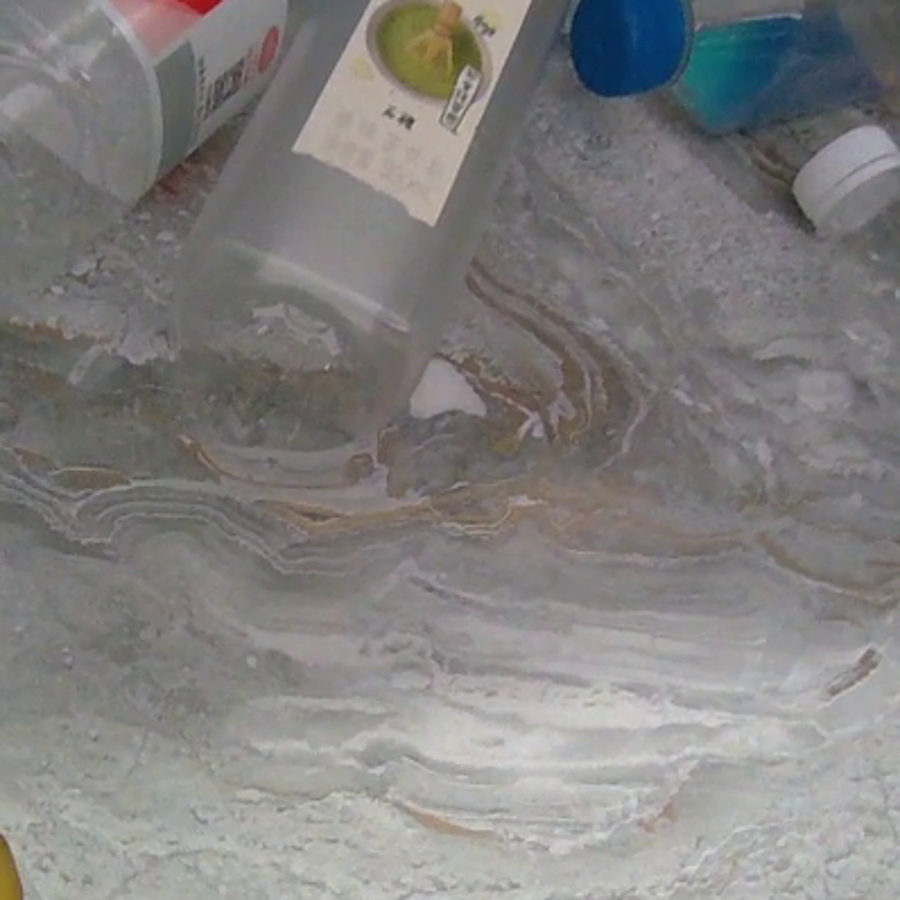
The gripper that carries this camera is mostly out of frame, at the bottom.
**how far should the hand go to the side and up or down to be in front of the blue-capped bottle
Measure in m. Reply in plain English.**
Shift it 0.086 m right and 0.089 m up.

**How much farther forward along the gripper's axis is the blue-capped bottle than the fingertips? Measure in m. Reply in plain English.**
It's 0.240 m.

